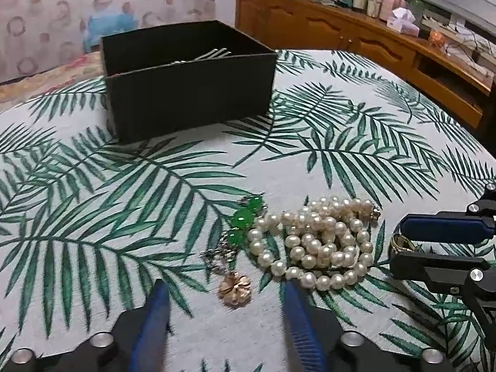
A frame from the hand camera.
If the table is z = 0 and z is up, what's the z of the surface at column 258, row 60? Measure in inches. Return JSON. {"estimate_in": 2.1}
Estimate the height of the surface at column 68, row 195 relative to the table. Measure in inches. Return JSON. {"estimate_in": 0.0}
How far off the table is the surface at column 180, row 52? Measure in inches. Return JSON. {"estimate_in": 1.0}
